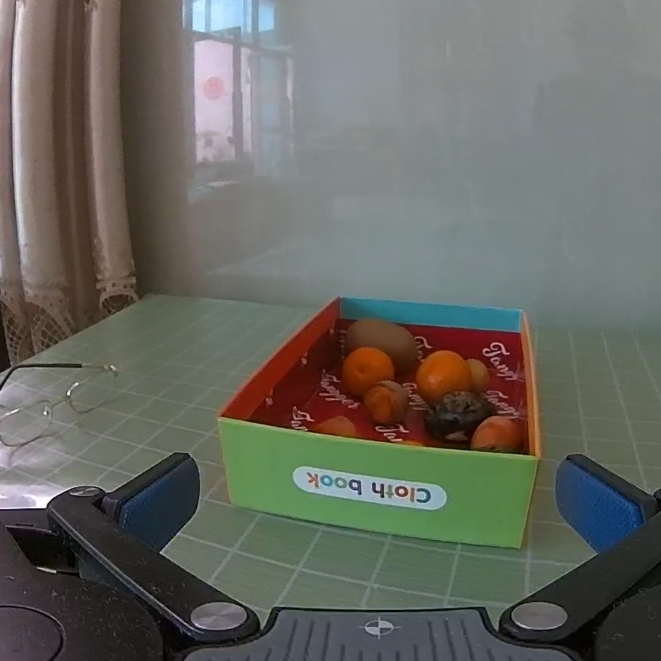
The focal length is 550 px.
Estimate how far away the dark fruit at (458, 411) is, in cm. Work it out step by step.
True size ~ 4.1 cm
Edge pixels: (433, 437), (477, 393)
Apparent size = sqrt((477 - 433)**2 + (437 - 393)**2) = 62 px
Distance = focal length * true size / apparent size = 550 * 4.1 / 62 = 36.4 cm
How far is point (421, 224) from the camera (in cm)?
62.6
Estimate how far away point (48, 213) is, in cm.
62.2
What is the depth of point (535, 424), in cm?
27.4
